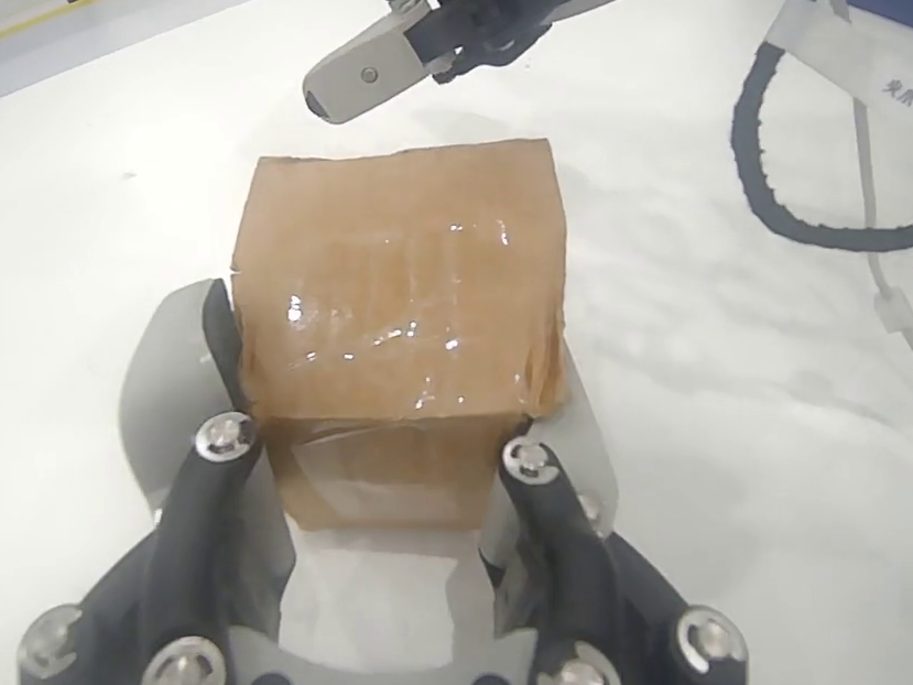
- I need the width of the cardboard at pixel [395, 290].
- 70 mm
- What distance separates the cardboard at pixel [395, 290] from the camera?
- 118 mm
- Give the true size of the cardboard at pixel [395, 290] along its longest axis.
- 98 mm
